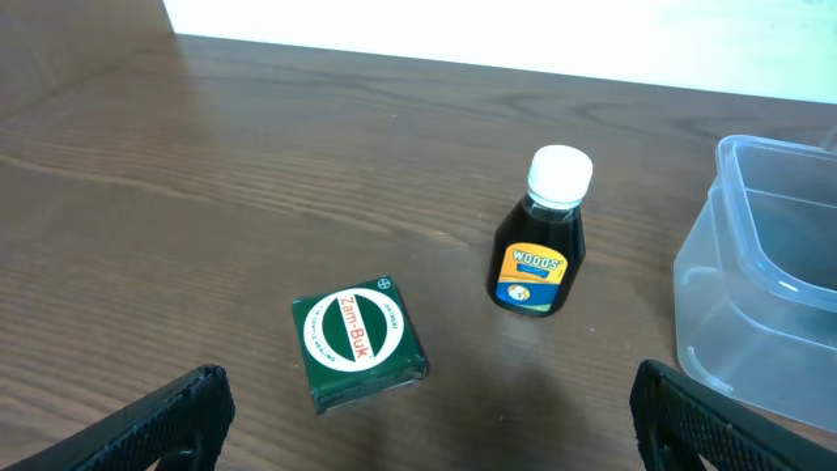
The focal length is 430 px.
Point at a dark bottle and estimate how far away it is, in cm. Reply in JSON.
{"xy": [539, 237], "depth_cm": 23.6}
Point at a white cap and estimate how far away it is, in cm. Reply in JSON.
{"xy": [563, 165], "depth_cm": 21.5}
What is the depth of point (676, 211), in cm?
36.2
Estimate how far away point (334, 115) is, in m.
0.471
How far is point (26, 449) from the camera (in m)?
0.216
